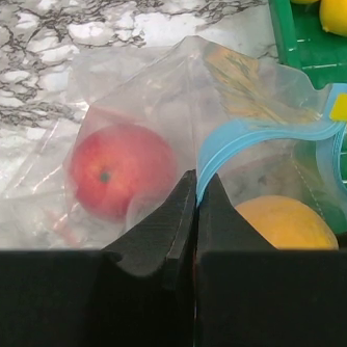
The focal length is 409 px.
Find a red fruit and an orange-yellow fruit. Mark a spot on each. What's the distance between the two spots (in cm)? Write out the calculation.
Red fruit: pixel (118, 170), depth ≈ 27.8 cm
Orange-yellow fruit: pixel (284, 223), depth ≈ 21.0 cm
Offset in the image plane ≈ 10.4 cm
Depth offset = 27.8 − 21.0 = 6.8 cm
Straight-line distance = √(offset in the image plane² + depth offset²) = √(10.4² + 6.8²) = 12.4 cm
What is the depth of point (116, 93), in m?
0.361
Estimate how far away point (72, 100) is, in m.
0.356
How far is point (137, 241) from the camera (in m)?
0.083
